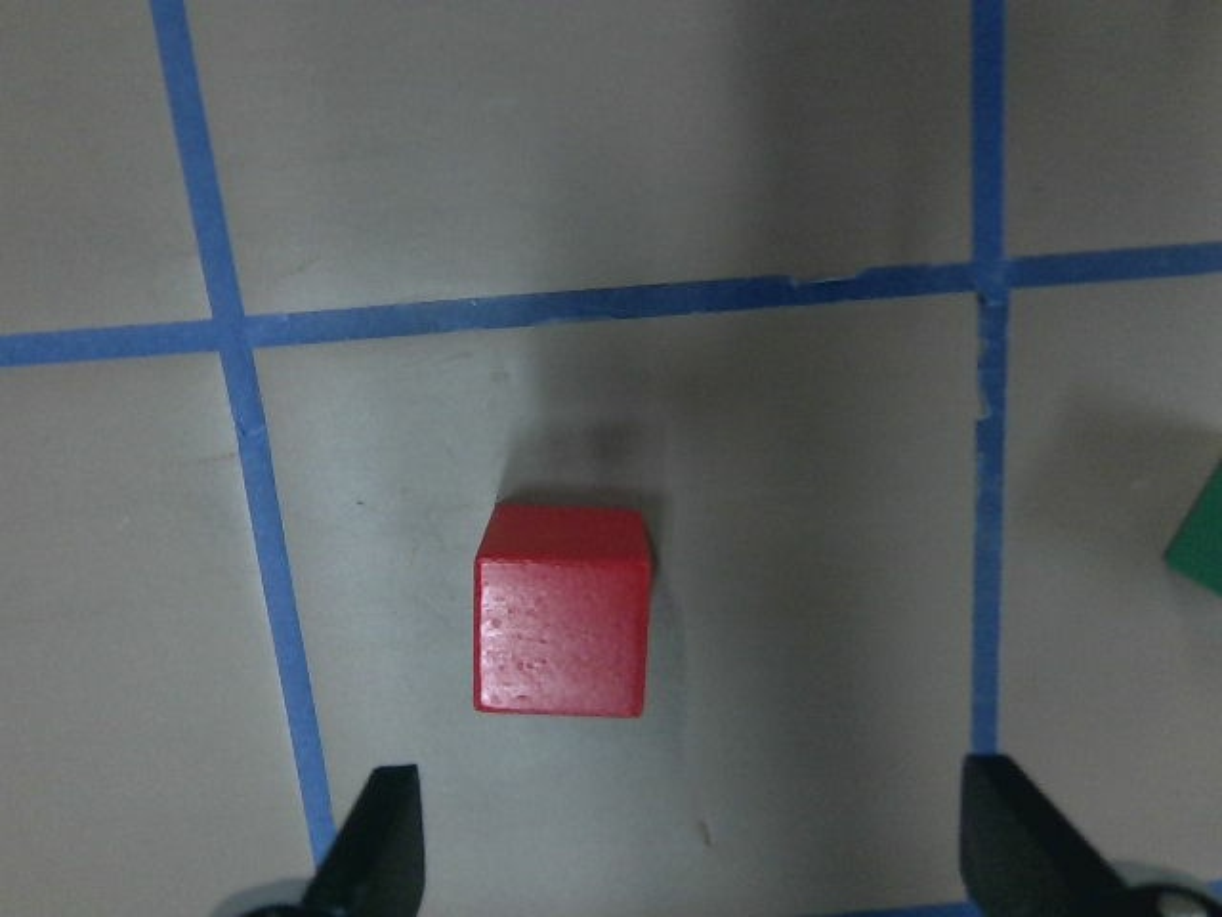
[request] How far from the camera would you say the red block is?
(A) 24.2 centimetres (B) 40.4 centimetres
[reply] (A) 24.2 centimetres
[request] Check whether the red block measures more than 8 centimetres from side to side.
(A) No (B) Yes
[reply] (A) No
